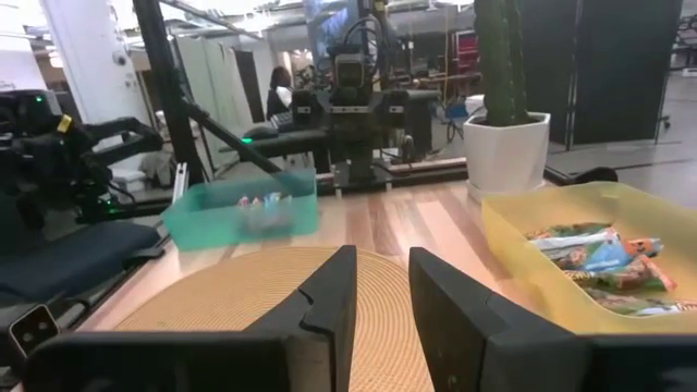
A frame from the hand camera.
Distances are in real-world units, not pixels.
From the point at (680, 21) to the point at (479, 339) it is 15.0 feet.
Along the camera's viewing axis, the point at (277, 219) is 1.9 feet out.
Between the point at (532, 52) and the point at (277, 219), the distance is 12.9 feet.
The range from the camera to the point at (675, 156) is 10.6 feet.
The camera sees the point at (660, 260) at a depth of 1.3 feet.
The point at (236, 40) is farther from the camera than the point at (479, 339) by 12.9 feet.
